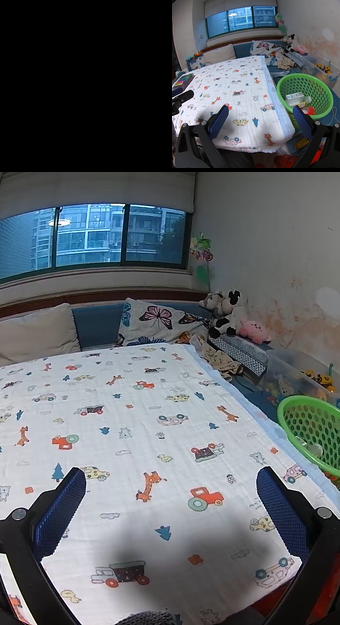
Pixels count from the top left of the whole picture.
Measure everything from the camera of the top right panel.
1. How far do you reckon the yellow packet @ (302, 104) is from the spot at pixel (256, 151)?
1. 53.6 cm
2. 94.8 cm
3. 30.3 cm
3
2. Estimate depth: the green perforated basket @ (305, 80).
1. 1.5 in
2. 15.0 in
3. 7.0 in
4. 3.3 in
2
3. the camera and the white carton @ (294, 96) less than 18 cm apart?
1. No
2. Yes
1
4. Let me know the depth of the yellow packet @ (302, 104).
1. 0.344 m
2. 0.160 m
1
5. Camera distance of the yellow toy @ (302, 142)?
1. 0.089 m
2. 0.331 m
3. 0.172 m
2
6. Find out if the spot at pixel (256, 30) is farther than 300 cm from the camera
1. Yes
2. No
2
